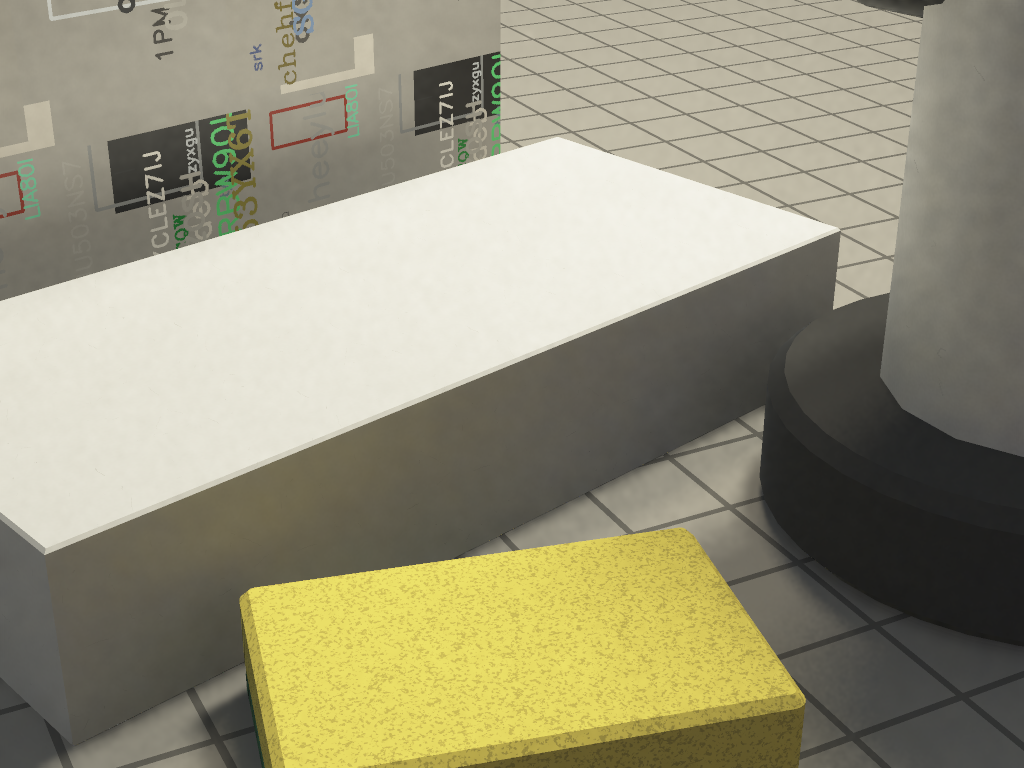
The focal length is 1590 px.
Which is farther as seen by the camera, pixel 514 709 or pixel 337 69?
pixel 337 69

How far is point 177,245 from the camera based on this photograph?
1.600ft

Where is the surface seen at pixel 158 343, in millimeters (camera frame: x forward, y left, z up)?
(389, 86, 10)

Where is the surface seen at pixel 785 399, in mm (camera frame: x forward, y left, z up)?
(395, -68, -4)

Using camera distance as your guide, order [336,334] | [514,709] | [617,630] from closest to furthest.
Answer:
[514,709] → [617,630] → [336,334]

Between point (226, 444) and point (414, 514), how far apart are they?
0.053m

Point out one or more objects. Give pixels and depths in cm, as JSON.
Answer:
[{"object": "box", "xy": [361, 399], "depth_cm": 36.3}]

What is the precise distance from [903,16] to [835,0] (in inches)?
1.91

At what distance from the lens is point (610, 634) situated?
12.58 inches

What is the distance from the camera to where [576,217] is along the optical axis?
18.41 inches

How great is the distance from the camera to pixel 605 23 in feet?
2.849

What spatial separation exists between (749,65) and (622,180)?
0.323m

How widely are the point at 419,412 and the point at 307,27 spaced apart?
178 mm

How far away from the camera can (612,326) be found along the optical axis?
1.322 feet

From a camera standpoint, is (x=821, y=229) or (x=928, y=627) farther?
(x=821, y=229)

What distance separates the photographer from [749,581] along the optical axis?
15.08 inches

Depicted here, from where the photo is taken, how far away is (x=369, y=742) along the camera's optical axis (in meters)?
0.290

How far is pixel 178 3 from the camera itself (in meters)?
0.460
